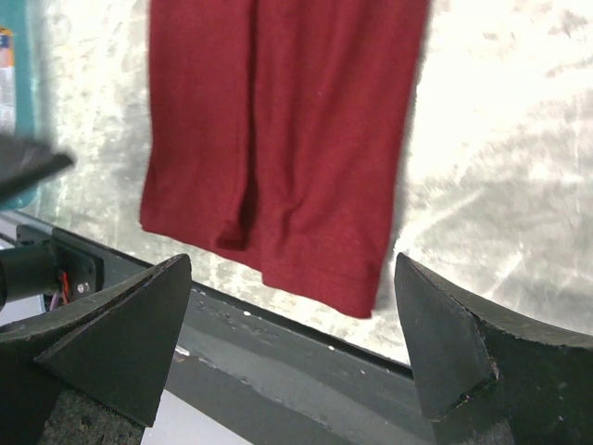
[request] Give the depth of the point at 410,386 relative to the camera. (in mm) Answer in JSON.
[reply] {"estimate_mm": 234}
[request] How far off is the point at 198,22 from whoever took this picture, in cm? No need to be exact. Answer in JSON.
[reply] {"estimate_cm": 29}
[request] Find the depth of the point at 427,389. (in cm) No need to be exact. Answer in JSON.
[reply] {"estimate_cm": 11}
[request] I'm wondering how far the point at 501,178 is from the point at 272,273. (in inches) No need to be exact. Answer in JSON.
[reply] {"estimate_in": 6}
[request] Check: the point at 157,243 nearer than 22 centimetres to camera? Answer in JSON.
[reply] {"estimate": false}
